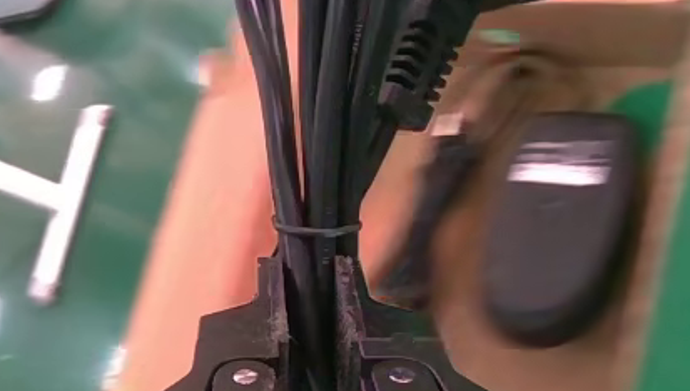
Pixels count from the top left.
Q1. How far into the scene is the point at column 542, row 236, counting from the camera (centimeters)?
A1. 32.5cm

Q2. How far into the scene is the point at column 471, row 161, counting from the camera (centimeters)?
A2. 37.3cm

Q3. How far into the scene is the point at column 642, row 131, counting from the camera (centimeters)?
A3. 33.6cm

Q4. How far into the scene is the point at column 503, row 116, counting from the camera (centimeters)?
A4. 37.2cm

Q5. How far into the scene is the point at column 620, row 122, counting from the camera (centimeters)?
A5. 32.8cm

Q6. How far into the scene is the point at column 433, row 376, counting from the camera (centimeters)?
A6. 12.2cm

